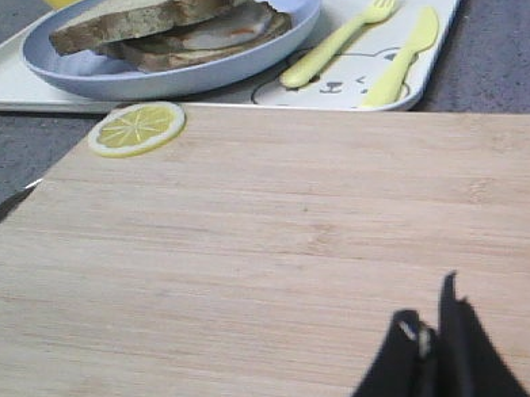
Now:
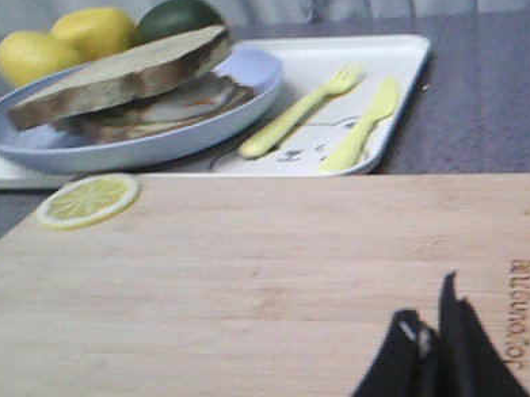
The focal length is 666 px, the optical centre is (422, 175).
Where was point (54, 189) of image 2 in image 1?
[103, 114]
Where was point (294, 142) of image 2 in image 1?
[335, 73]
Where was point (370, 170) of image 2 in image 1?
[413, 105]
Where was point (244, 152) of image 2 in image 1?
[286, 82]
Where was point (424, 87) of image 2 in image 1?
[465, 17]
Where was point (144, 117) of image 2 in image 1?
[185, 44]
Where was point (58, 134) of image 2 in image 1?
[100, 59]
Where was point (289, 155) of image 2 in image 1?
[330, 86]
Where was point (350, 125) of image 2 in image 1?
[390, 56]
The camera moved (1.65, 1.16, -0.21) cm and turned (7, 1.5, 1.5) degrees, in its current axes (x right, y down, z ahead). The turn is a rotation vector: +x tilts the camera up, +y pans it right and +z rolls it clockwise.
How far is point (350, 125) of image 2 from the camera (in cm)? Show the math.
Same point in image 1: (390, 56)
Lens distortion: small
With the camera's turn undone = (390, 56) rotated by (-7, -1.5, -1.5) degrees = (371, 140)
Parallax in x = 371 - 350 = 21 px
Pixels from centre = 371 - 422 = -51 px
Depth = (focal length * move right - pixels from centre * move ahead) / parallax = (666 * 1.65 - (-51) * (-0.21)) / 21 = (1098.9 - 10.71) / 21 = 1088.19 / 21 = 51.8 cm
